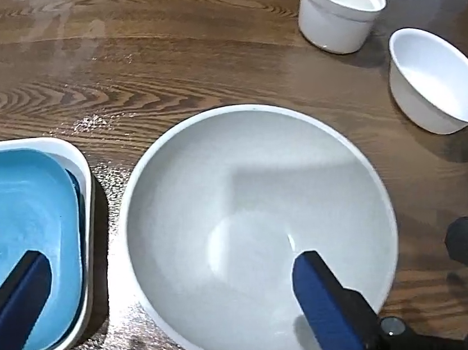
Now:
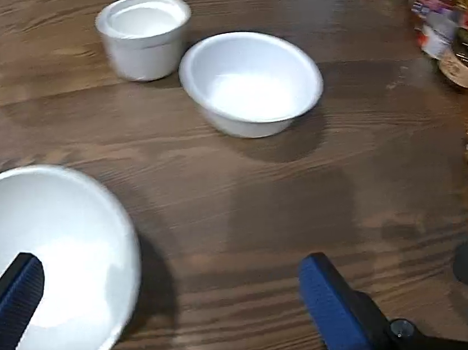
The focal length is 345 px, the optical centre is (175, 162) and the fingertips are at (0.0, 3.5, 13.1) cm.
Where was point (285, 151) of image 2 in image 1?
[453, 152]
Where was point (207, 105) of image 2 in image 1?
[419, 91]
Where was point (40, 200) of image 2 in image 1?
[271, 146]
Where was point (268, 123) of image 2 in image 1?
[463, 123]
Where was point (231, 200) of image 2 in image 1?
[419, 187]
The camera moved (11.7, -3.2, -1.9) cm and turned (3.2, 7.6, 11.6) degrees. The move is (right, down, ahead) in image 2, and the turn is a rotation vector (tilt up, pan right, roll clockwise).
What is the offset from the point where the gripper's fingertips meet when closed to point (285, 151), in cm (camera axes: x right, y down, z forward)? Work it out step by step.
In image 1: (453, 152)
Lens distortion: too large to triangulate
Depth by eye: about 28.4 cm
Right of the camera: about 9.4 cm
Down from the camera: about -1.0 cm
From the fingertips = (right, down, depth) - fingertips = (9.4, -1.0, 28.4) - (0.0, 3.5, 13.1) = (9.4, -4.5, 15.3) cm
Would closing now pinch that exact spot? no
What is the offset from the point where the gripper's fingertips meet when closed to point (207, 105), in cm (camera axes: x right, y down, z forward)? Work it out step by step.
In image 1: (419, 91)
Lens distortion: too large to triangulate
Depth by eye: about 25.3 cm
Right of the camera = (x - centre x) * depth / focal length = (207 - 175) * 25.3 / 345 = 2.3 cm
Down from the camera = (y - centre y) * depth / focal length = (105 - 162) * 25.3 / 345 = -4.2 cm
From the fingertips = (right, down, depth) - fingertips = (2.3, -4.2, 25.3) - (0.0, 3.5, 13.1) = (2.3, -7.7, 12.2) cm
Would closing now pinch that exact spot? no
